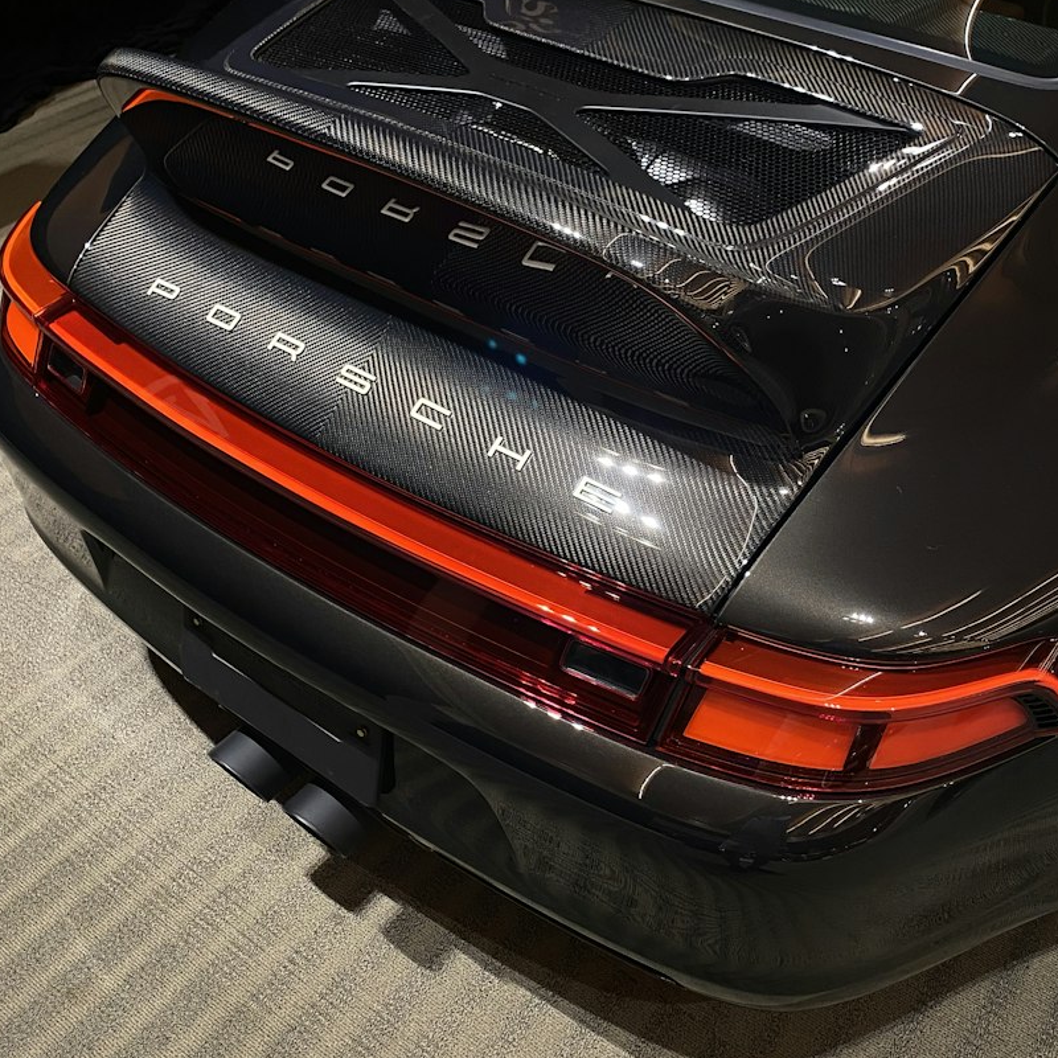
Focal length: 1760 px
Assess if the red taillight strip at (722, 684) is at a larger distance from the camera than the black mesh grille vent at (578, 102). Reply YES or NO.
NO
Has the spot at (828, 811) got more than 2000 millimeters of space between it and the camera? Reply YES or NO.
NO
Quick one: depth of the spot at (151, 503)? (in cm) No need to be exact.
Roughly 191 centimeters from the viewpoint.
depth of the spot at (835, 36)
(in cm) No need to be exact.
I'd estimate 202 centimeters.
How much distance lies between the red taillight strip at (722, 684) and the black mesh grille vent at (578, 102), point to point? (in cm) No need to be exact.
About 68 centimeters.
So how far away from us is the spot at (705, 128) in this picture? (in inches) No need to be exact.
74 inches or so.
